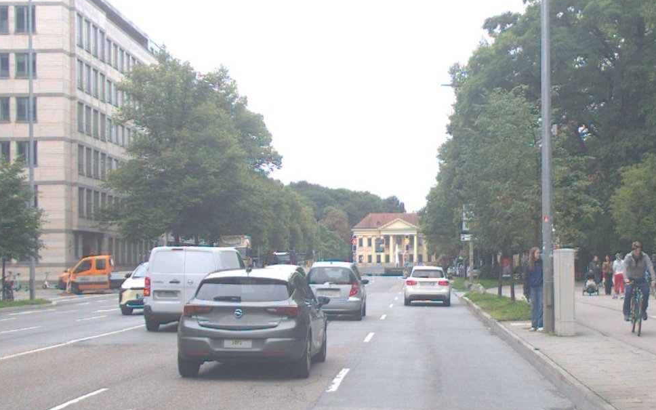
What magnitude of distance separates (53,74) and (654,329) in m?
67.3

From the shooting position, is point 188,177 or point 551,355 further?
point 188,177

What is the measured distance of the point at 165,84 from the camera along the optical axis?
8176 centimetres

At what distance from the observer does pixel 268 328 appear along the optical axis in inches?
554

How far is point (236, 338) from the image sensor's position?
45.9 feet

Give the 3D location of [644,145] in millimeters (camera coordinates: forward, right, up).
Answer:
(59924, 17627, 3215)

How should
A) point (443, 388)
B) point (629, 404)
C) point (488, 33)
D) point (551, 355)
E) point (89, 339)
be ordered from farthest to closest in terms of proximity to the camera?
point (488, 33) > point (89, 339) > point (551, 355) > point (443, 388) > point (629, 404)

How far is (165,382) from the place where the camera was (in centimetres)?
1386

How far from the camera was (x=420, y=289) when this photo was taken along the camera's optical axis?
40.5 m

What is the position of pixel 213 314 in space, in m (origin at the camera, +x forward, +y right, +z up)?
(14.17, -1.46, -1.34)

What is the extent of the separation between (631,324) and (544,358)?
19.2 ft

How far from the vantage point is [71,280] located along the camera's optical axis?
68.4m

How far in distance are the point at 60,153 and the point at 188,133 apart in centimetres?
924

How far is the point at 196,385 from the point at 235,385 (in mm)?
473

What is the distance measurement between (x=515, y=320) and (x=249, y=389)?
13.3 m

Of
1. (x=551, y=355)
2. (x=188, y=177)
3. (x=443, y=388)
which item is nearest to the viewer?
(x=443, y=388)

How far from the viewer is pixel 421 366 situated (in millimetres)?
16192

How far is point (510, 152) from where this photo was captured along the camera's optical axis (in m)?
29.1

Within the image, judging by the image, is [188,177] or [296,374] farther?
[188,177]

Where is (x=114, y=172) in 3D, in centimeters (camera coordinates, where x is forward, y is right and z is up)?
(7983, -1503, 216)

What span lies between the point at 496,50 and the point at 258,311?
5395cm

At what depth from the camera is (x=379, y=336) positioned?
22.8 m

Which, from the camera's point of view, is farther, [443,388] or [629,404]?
[443,388]
